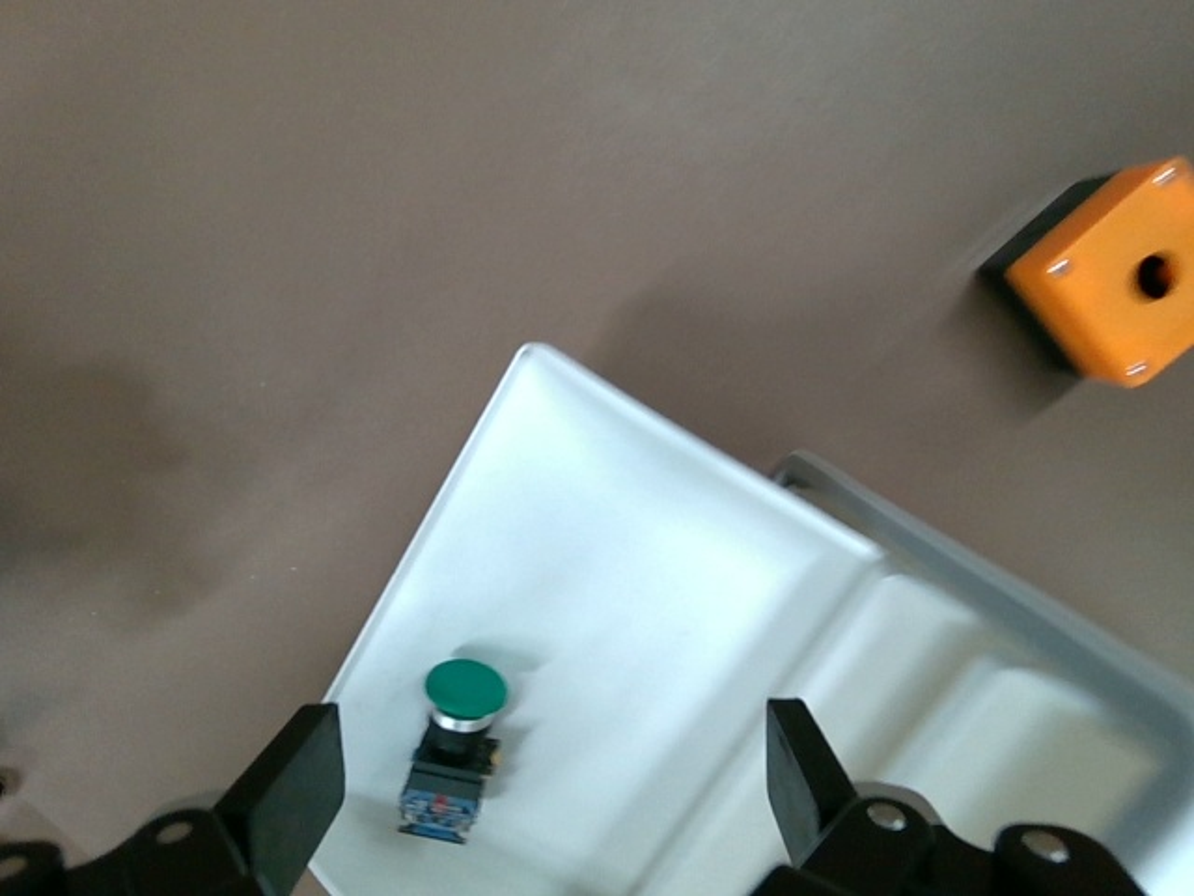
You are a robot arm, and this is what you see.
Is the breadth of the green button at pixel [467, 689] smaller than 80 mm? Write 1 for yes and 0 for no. 1
